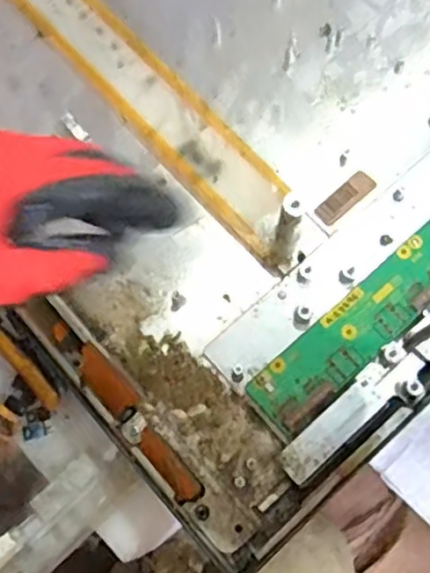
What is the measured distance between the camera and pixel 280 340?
44.3 cm

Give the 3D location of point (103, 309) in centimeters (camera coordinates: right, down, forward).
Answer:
(-7.6, 1.6, 45.1)

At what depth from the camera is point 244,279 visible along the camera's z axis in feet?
1.504

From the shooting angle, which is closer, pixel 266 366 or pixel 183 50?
pixel 266 366

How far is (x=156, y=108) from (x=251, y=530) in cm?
30.0

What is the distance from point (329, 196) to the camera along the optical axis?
0.478 meters

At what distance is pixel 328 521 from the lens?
2.087 ft

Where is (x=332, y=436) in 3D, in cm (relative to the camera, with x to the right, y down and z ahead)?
(7.3, 9.2, 41.3)

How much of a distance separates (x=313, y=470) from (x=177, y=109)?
0.896 ft

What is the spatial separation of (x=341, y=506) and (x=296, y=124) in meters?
0.409

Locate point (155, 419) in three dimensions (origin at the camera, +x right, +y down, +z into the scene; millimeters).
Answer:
(-39, 85, 429)

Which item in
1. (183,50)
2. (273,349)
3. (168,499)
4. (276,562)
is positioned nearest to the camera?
(168,499)

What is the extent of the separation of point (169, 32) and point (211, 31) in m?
0.033

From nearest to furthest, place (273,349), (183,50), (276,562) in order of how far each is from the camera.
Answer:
(273,349) → (183,50) → (276,562)

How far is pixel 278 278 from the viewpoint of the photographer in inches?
17.97

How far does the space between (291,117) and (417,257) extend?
142 millimetres

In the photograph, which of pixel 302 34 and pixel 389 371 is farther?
pixel 302 34

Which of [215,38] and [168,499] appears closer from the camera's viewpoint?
[168,499]

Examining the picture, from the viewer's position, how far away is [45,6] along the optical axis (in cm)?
52.5

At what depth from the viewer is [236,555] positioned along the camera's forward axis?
40.4 cm

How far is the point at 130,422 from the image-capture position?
42.4 centimetres

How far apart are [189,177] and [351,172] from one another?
0.118 m

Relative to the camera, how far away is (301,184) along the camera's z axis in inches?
18.86
